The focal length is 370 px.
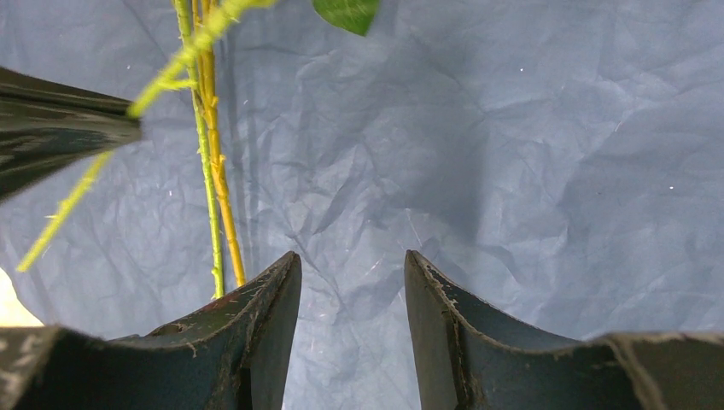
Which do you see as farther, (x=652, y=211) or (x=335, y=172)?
(x=335, y=172)

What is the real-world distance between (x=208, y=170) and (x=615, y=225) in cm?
22.5

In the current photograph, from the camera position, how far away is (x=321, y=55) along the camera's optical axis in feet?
0.67

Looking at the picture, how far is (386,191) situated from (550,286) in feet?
0.30

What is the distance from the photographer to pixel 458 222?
0.18 m

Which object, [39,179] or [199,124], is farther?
[199,124]

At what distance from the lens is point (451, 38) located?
0.589 ft

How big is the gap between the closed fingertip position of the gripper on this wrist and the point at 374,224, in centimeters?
5.5

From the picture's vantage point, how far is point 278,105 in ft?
0.72

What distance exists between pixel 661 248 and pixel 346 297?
0.499ft

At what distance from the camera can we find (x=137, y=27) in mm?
246

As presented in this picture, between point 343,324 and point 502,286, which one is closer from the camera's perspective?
point 502,286

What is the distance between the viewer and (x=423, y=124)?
187mm

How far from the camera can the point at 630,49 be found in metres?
0.15

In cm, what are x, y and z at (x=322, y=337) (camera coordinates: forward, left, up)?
(22.6, 2.5, -8.0)

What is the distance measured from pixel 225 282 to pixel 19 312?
0.24 metres

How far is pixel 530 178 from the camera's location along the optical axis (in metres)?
0.17

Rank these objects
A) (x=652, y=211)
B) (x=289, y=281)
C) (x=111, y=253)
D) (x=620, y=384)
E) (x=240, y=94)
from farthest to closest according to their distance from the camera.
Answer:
(x=111, y=253), (x=240, y=94), (x=652, y=211), (x=289, y=281), (x=620, y=384)

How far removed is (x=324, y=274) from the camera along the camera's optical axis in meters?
0.22

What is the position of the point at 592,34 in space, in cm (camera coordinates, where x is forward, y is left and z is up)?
(15.9, -10.0, 7.5)

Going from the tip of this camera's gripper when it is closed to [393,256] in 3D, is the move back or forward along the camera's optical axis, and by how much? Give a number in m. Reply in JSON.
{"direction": "forward", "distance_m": 0.050}

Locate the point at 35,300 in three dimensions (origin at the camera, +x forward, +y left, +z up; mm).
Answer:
(324, 290, -82)

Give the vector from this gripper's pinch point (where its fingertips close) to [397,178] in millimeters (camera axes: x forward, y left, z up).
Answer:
(45, -22, 35)

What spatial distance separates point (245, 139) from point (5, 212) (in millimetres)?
258

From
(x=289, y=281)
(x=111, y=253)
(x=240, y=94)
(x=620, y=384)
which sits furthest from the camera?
(x=111, y=253)

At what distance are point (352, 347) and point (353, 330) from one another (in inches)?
0.43

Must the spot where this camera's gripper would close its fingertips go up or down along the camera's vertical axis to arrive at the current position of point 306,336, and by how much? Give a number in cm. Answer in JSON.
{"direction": "down", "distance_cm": 6.1}
